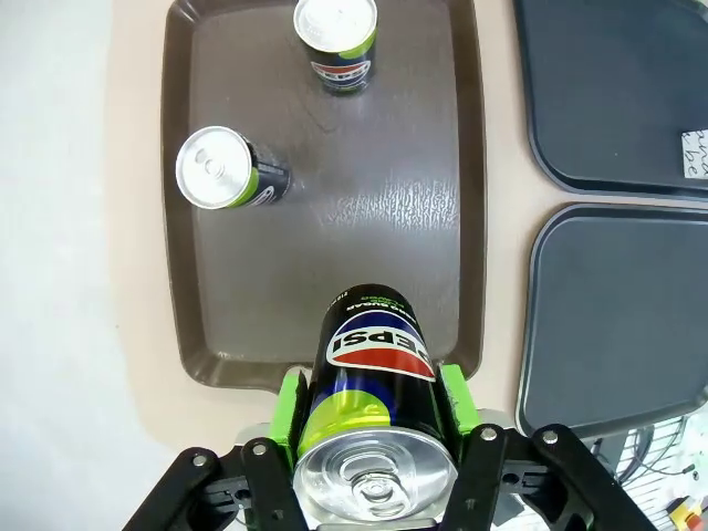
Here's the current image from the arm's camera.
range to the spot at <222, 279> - 365 mm
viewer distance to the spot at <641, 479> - 614 mm
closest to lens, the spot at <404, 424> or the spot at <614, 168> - the spot at <404, 424>
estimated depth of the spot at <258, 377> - 376 mm
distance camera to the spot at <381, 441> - 98 mm
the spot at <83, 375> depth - 400 mm
